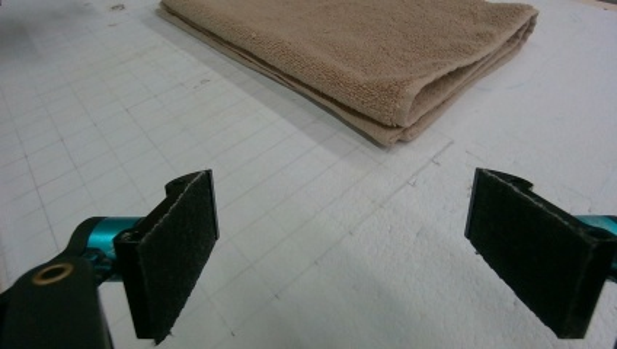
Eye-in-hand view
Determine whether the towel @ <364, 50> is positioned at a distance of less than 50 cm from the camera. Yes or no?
Yes
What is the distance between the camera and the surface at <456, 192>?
Approximately 17.1 cm
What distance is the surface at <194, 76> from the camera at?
Approximately 26.9 cm
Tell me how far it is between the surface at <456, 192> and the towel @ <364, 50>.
Approximately 12.5 cm
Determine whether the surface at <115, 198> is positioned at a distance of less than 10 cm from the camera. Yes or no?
No
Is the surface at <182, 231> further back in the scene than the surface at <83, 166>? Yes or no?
No
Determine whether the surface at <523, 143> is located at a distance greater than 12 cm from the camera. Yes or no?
Yes
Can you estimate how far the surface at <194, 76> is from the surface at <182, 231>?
Approximately 22.2 cm
